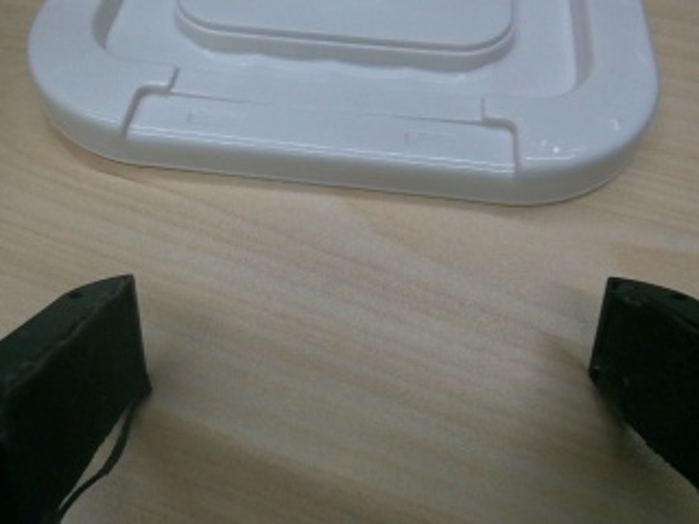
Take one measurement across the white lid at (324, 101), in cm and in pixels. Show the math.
Real span ~ 15.1 cm
Edges: (44, 101), (654, 101)
Span in the image = 654 - 44 = 610 px
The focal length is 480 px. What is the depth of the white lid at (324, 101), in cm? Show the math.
Distance from the camera = focal length * real span / span in the image = 480 * 15.1 / 610 = 11.9 cm
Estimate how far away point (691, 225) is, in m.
0.114
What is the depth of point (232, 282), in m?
0.107
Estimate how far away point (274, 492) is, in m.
0.088
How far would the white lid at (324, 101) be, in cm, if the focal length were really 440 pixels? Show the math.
Distance from the camera = focal length * real span / span in the image = 440 * 15.1 / 610 = 10.9 cm
